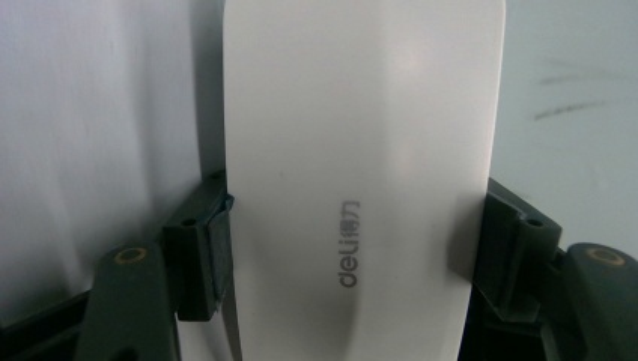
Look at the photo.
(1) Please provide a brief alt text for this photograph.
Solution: Pale rectangular object between black gripper fingers
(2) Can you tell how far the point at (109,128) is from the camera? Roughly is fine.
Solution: 74 millimeters
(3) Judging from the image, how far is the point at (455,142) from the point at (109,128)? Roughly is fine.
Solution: 82 millimeters
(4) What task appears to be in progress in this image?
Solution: Grasping or holding an object
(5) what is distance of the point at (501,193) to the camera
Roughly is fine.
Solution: 83 millimeters
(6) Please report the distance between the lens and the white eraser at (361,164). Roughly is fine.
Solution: 82 millimeters
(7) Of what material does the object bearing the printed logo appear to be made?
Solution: Smooth, glossy plastic
